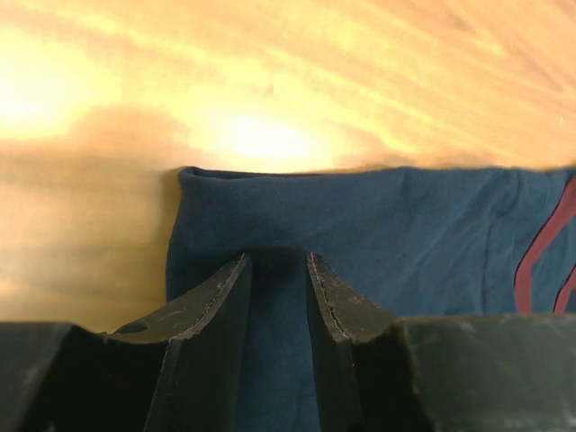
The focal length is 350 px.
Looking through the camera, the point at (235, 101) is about 14.0 cm away.
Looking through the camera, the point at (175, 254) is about 13.6 cm away.
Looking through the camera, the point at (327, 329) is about 7.0 cm away.
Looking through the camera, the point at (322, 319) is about 8.1 cm away.
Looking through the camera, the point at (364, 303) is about 9.0 cm away.
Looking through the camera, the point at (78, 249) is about 12.4 cm away.
